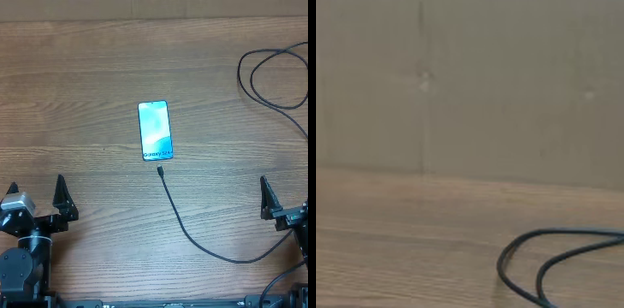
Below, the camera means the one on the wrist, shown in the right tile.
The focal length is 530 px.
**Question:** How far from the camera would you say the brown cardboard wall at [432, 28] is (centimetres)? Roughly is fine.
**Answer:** 60 centimetres

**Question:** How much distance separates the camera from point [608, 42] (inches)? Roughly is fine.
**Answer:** 22 inches

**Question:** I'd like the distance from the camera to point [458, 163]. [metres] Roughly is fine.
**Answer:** 0.65 metres

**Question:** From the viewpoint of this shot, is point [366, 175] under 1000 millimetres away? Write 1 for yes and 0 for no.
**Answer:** 1

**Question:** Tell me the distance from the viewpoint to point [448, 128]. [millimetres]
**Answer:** 636 millimetres

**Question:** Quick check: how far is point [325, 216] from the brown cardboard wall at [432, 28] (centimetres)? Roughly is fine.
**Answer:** 24 centimetres

